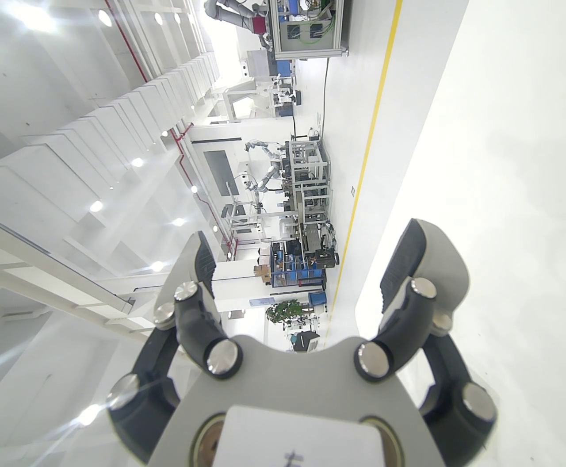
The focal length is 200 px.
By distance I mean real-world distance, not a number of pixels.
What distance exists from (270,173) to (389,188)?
2.664 metres

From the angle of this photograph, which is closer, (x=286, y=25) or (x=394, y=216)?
(x=394, y=216)

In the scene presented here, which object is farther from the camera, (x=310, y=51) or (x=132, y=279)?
(x=132, y=279)

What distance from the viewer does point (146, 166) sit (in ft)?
16.730

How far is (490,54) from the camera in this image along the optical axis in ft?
0.691

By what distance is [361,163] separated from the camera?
247.1 cm

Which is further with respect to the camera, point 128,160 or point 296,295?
point 296,295

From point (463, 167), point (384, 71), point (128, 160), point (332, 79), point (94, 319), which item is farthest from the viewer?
point (94, 319)

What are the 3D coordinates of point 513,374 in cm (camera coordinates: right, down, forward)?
(23.0, 16.9, 21.1)

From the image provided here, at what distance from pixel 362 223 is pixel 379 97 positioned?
1.431 meters

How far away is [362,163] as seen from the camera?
2.425m

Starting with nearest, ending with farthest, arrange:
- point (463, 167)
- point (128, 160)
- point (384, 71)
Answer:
1. point (463, 167)
2. point (384, 71)
3. point (128, 160)

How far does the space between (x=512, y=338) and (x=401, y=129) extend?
67.28 inches

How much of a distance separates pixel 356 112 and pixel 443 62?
1424mm

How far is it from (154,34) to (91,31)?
4.800ft

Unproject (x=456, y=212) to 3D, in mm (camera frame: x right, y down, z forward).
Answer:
(217, -8, 273)

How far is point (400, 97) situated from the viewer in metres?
1.556

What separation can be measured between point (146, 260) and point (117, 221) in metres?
1.434

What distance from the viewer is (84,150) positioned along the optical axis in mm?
3479

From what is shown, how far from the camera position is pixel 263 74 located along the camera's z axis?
19.248ft

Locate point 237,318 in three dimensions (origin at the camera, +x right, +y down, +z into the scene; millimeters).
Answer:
(-2386, 3834, 7498)

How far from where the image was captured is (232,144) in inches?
256.21

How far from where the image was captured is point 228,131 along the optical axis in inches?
249.71
